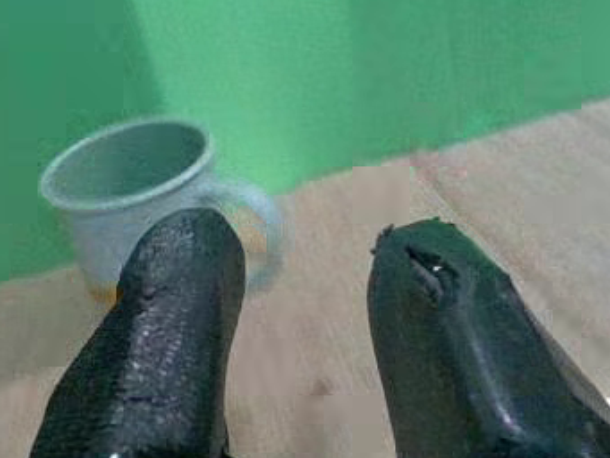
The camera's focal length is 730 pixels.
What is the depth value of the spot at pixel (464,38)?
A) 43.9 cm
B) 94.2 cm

A) 43.9 cm

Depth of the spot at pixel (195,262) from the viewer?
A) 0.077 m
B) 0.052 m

A) 0.077 m

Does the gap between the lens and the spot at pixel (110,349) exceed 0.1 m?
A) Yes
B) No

B) No

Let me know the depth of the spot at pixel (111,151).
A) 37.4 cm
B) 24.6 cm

A) 37.4 cm

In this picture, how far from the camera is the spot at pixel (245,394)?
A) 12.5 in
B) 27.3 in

A) 12.5 in

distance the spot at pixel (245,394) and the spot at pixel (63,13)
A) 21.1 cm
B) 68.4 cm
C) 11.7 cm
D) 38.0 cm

A) 21.1 cm

